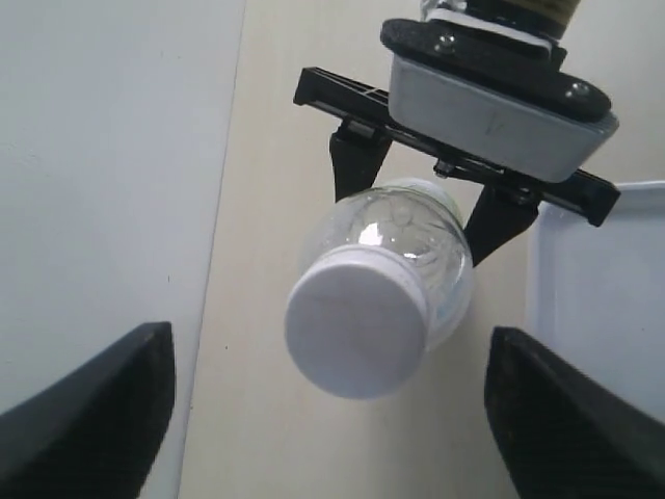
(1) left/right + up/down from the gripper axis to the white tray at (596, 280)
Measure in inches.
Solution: 6.3 right; 2.7 down
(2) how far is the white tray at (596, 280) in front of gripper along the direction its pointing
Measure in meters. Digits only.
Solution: 0.183
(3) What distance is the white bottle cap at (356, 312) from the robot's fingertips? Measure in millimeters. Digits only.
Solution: 13
